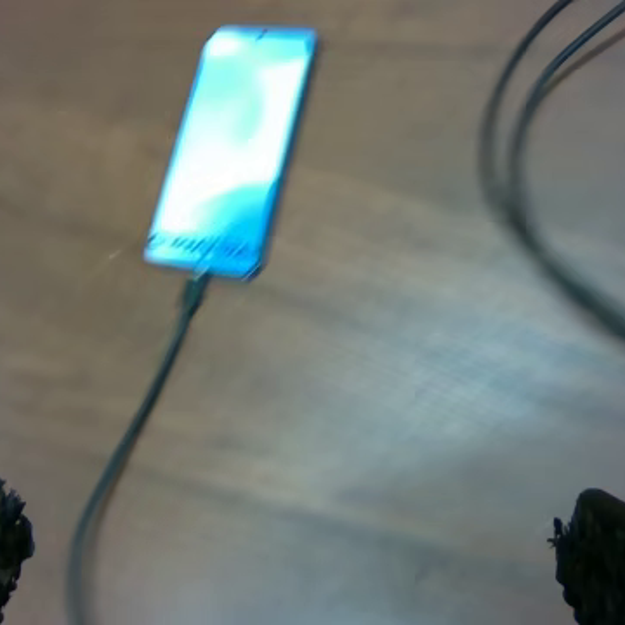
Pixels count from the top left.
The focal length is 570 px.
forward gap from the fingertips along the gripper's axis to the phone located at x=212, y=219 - 26 cm
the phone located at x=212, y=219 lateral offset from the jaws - left by 5 cm
